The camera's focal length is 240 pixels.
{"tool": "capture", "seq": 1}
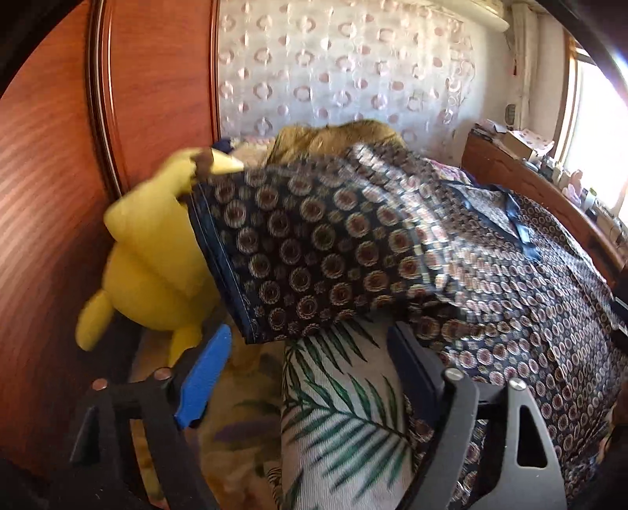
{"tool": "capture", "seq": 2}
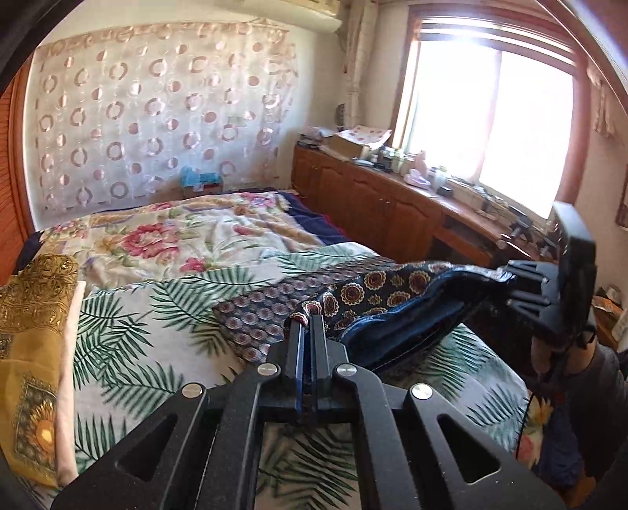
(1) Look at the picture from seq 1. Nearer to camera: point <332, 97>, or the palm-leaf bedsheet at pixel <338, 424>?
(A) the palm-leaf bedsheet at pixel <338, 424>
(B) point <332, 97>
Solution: A
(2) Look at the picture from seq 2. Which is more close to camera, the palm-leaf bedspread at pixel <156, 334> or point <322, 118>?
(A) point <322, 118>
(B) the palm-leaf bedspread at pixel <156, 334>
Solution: B
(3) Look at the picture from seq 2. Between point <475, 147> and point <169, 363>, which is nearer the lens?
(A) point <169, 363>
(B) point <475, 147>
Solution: A
